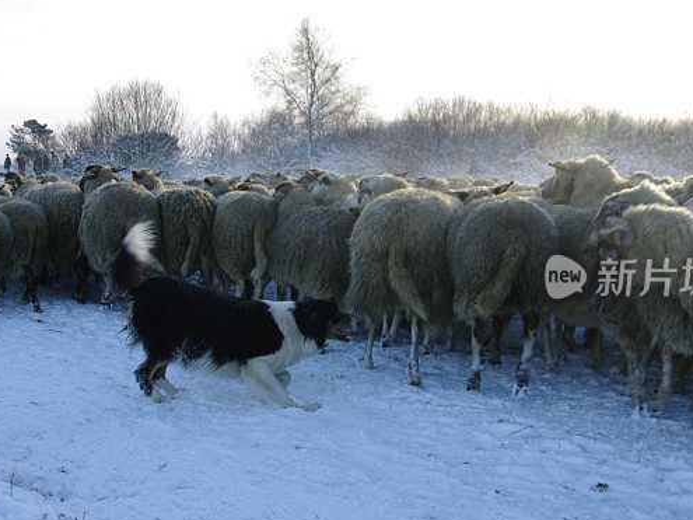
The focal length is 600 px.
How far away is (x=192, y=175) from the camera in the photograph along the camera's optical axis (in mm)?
33235

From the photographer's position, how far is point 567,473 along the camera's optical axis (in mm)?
4598

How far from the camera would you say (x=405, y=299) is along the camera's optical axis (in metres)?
6.73

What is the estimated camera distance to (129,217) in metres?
9.24

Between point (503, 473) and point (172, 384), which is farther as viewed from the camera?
point (172, 384)

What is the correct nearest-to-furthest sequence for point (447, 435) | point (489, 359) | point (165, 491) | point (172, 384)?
1. point (165, 491)
2. point (447, 435)
3. point (172, 384)
4. point (489, 359)

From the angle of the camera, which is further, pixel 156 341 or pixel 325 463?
pixel 156 341

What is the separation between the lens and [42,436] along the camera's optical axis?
465cm

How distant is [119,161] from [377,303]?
1192 inches

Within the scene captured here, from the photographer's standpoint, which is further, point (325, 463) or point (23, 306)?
point (23, 306)

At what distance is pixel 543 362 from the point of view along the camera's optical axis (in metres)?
7.67

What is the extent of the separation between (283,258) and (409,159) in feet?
72.8

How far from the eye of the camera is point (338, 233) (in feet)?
25.9

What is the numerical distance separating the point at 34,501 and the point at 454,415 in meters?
3.68

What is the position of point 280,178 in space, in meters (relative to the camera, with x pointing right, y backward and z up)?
(-1.54, -13.87, 1.88)

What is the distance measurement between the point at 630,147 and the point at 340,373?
2213 centimetres

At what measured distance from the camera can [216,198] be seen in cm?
1006

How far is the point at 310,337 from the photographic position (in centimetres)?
593

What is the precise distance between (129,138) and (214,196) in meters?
25.8

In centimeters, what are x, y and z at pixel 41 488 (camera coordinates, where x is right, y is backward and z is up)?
(-205, -384, -154)

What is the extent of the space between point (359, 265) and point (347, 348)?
1.63 m

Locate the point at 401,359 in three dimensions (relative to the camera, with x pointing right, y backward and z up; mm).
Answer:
(689, -7775, -1280)

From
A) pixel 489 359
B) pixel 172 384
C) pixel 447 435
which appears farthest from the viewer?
pixel 489 359
